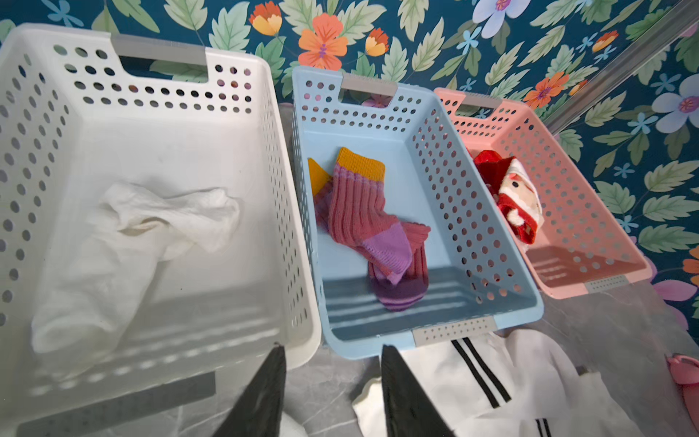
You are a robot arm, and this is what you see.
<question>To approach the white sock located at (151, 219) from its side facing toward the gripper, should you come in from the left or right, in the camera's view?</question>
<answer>right</answer>
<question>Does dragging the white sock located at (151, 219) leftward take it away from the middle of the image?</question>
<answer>yes</answer>
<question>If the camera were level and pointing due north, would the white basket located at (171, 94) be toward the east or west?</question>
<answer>west</answer>
